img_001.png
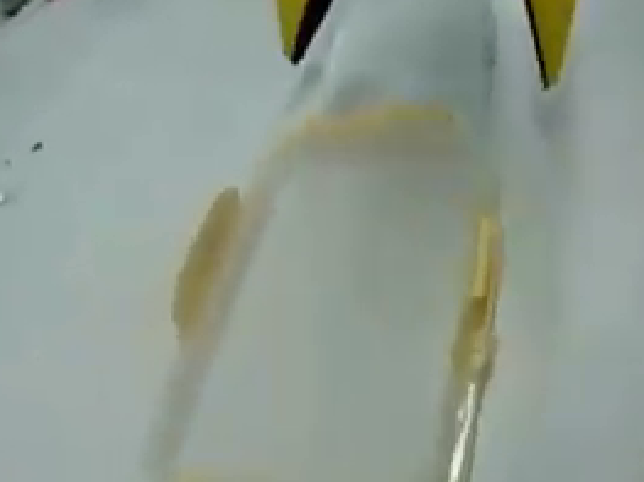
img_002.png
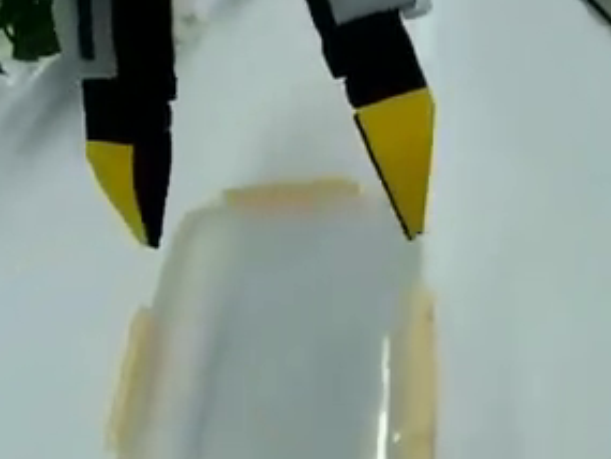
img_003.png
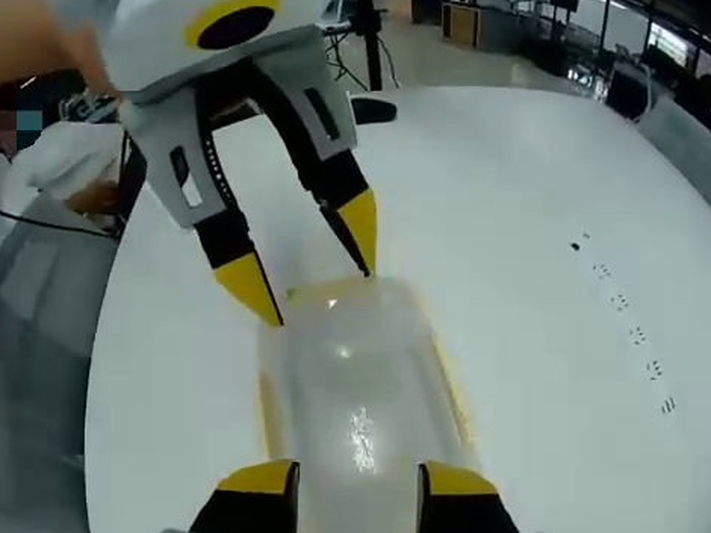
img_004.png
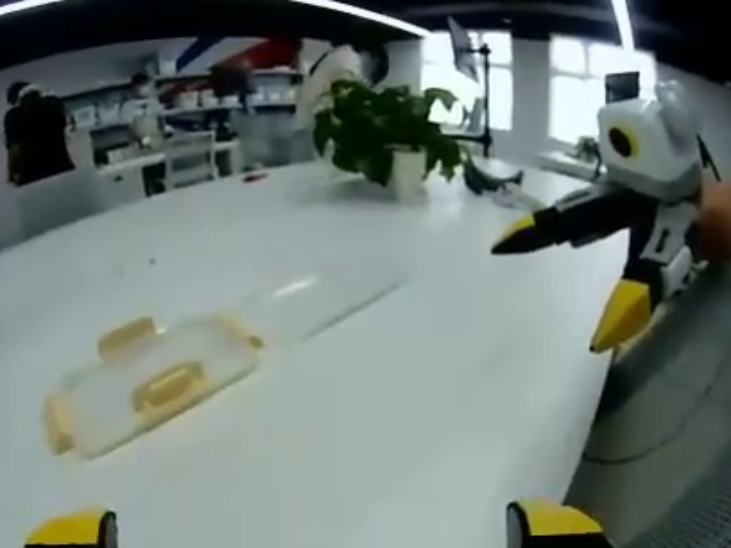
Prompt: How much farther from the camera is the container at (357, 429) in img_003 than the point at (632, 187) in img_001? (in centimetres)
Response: 3.0 cm

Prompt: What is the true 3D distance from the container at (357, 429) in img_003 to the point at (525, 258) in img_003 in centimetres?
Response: roughly 24.1 cm

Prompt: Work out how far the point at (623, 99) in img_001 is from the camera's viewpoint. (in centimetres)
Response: roughly 22.3 cm

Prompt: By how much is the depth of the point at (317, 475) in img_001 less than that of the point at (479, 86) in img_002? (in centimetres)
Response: 19.9 cm

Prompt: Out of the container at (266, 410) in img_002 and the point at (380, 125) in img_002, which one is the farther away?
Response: the container at (266, 410) in img_002

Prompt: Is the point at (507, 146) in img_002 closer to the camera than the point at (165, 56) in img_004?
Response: yes

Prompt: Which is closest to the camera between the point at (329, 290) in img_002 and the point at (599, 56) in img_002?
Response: the point at (329, 290) in img_002

